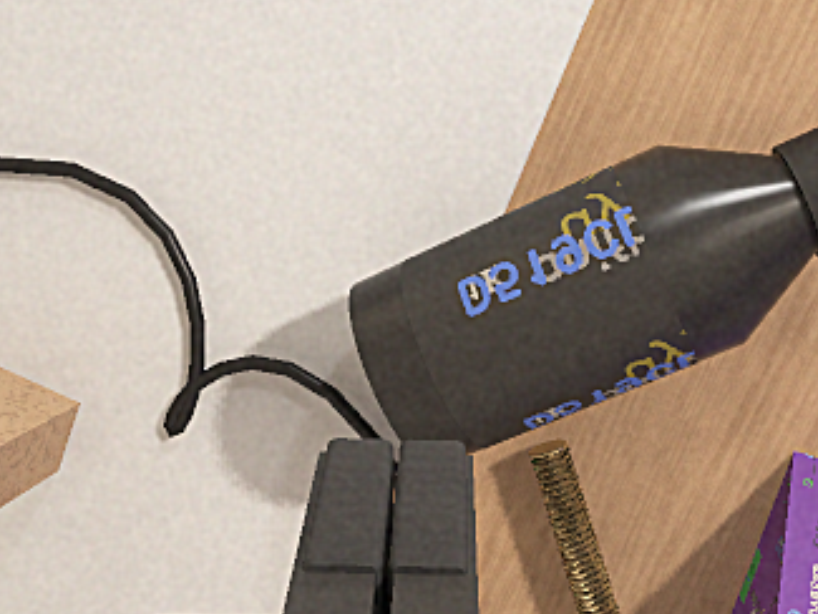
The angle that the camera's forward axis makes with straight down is 14 degrees.
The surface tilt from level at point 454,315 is 24 degrees.
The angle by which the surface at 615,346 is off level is 24 degrees.
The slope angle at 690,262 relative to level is 2 degrees.
